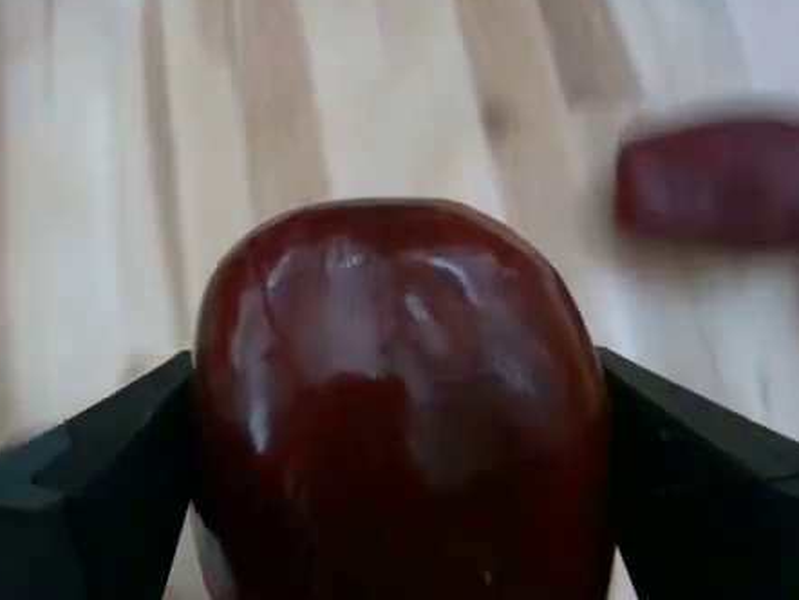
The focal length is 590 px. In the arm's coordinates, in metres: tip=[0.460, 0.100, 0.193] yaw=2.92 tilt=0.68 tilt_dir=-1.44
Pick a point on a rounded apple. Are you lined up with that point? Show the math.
Rounded apple: at (394, 400)
Going straight down, the gripper lands at: (376, 376)
Error right in the image ~ 0.009 m
Error up in the image ~ -0.006 m
Image right, in the arm's axes = (cos(yaw), sin(yaw)) = (cos(2.92), sin(2.92)) = (-0.976, 0.220)
Image up, in the arm's axes = (-sin(yaw), cos(yaw)) = (-0.220, -0.976)
Move = error right * image right + error up * image up = 0.009 * (-0.976, 0.220) + (-0.006) * (-0.220, -0.976) = (-0.007, 0.008) m
Target = tip + move = (0.460, 0.100) + (-0.007, 0.008) = (0.453, 0.108) m
Length of the move = sqrt((-0.007)**2 + 0.008**2) = 0.011 m
Lined up (within 0.02 m)? 0.011 < 0.02, so yes
